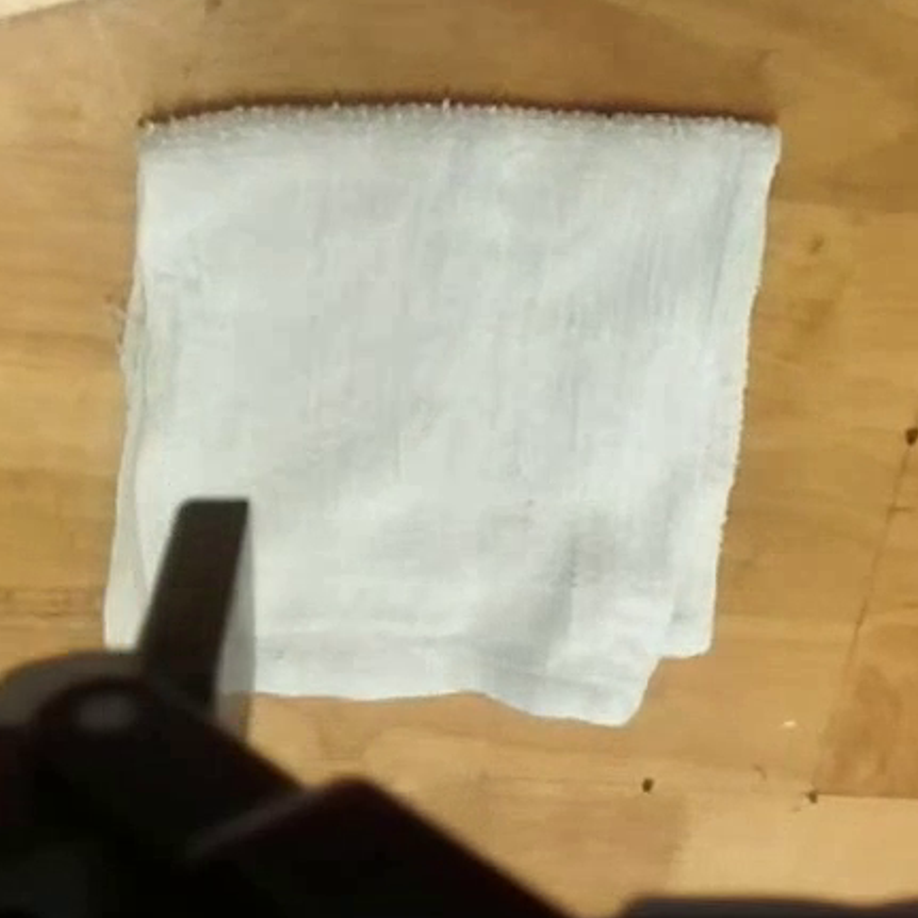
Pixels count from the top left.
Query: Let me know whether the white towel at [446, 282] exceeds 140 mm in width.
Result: Yes
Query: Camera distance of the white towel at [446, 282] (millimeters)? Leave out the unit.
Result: 482
